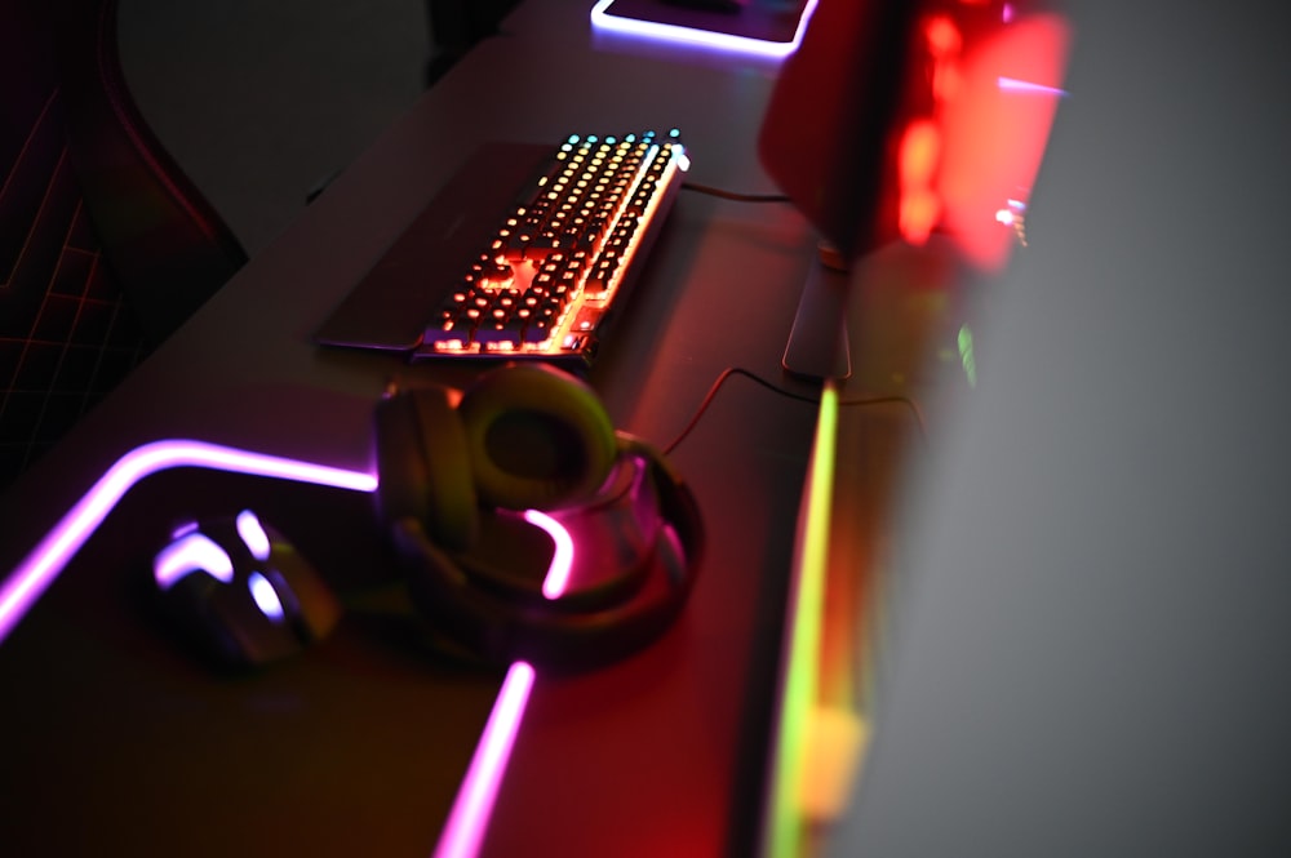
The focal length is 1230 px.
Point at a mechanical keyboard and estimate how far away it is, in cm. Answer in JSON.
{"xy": [520, 257], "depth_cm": 103.3}
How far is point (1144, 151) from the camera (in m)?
0.499
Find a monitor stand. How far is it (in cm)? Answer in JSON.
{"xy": [820, 327], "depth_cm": 100.0}
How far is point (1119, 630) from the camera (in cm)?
48.5
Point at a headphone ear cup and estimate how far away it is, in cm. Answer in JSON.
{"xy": [425, 466], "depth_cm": 71.8}
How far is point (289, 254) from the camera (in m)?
1.095
